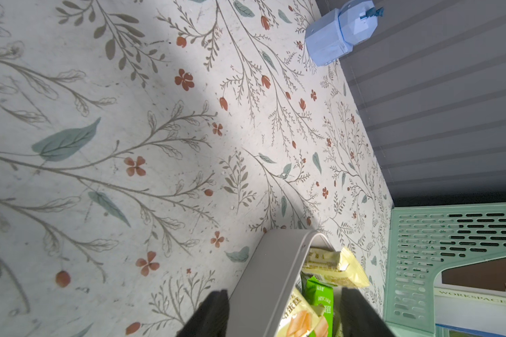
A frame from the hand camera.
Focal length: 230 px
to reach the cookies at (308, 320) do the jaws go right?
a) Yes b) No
a
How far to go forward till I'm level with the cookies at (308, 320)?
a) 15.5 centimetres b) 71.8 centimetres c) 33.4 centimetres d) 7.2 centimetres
d
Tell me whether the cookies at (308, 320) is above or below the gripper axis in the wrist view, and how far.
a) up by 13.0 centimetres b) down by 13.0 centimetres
b
